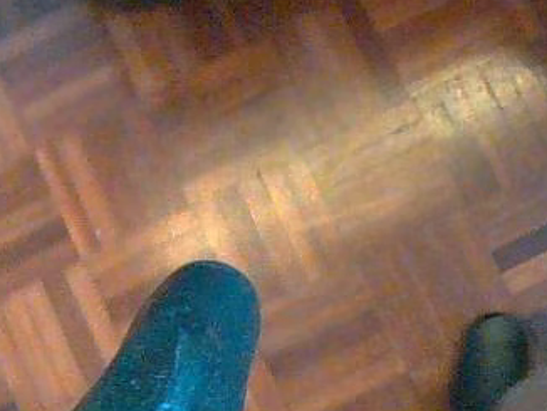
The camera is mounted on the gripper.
the spot at (88, 24) z-depth (inches):
29.8
the spot at (198, 207) z-depth (inches):
28.0
the spot at (297, 373) z-depth (inches):
26.5
the spot at (484, 175) z-depth (inches):
26.1
the spot at (121, 32) z-depth (inches):
29.5
the spot at (20, 150) z-depth (inches):
29.7
the spot at (484, 175) to the spot at (20, 150) straight line (inches):
18.9
depth at the spot at (443, 173) (inches):
26.4
